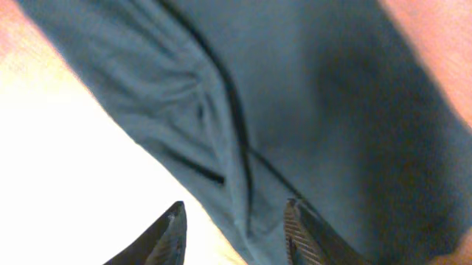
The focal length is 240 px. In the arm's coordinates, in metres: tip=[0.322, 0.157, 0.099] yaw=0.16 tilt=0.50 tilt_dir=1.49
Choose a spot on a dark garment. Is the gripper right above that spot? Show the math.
Dark garment: at (273, 94)
Going straight down, the gripper lands at: (217, 180)
Offset right in the image ≈ 0.048 m
Offset up in the image ≈ 0.074 m
Image right, in the arm's axes = (cos(yaw), sin(yaw)) = (cos(0.16), sin(0.16)) = (0.987, 0.159)
Image up, in the arm's axes = (-sin(yaw), cos(yaw)) = (-0.159, 0.987)
Move = offset right * image right + offset up * image up = 0.048 * (0.987, 0.159) + 0.074 * (-0.159, 0.987) = (0.036, 0.081) m
Goal = tip + move = (0.322, 0.157) + (0.036, 0.081) = (0.358, 0.238) m
Distance to move = sqrt(0.036^2 + 0.081^2) = 0.089 m
Lined up (within 0.02 m)? 0.089 >= 0.02, so no
